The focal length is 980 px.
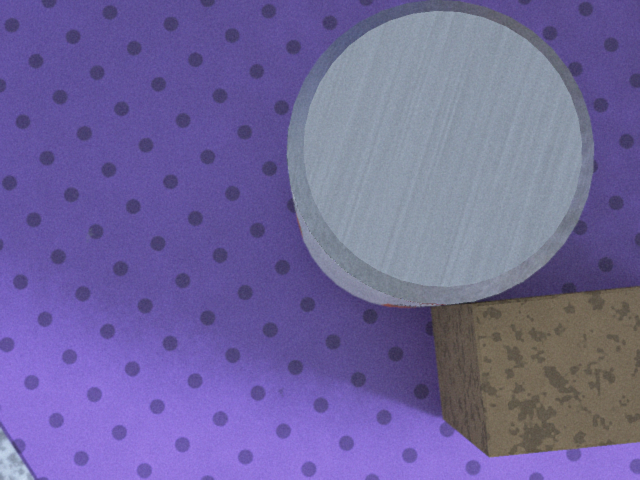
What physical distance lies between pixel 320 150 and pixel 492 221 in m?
0.04

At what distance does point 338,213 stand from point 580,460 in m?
0.16

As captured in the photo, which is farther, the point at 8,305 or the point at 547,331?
the point at 8,305

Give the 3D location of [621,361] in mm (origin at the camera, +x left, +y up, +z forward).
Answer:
(-76, -30, 247)

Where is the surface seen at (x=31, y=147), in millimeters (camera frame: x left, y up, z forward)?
(101, 32, 344)

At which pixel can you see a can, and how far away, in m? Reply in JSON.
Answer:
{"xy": [437, 155], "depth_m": 0.233}

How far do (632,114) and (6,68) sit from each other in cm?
22.0

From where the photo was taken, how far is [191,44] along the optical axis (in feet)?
1.14

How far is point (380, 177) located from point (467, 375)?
0.07 meters

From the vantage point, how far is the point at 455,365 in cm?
29.0

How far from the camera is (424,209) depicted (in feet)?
0.76

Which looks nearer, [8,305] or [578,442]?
[578,442]

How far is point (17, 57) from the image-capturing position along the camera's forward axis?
34.6 cm

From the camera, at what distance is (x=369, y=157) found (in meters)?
0.23

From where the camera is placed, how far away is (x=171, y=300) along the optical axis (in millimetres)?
340

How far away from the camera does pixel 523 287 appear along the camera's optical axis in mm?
340

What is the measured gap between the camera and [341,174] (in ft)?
0.76
